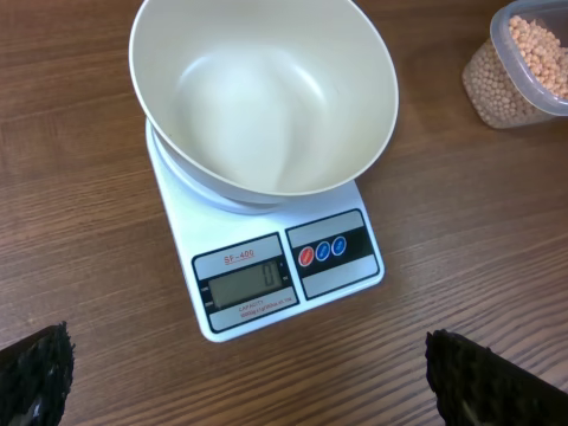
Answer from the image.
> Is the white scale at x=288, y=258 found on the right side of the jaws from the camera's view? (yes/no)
Yes.
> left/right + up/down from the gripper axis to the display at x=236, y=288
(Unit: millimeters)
Left by 15 millimeters, then down by 94 millimeters.
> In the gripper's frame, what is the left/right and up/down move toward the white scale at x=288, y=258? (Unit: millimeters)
Right by 22 millimeters, then down by 83 millimeters.
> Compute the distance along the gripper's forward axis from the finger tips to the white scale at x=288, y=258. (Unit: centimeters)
Around 17.1 centimeters.
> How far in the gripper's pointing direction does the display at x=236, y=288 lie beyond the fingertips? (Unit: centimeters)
Around 15.0 centimeters.
